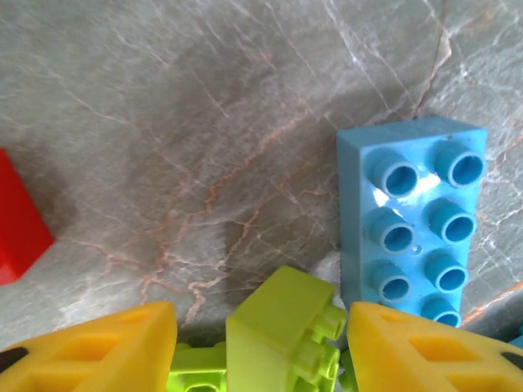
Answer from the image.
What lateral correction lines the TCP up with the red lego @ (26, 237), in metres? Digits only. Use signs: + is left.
0.065
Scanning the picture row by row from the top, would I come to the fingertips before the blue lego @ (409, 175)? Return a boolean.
False
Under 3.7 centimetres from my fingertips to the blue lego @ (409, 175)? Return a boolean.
False
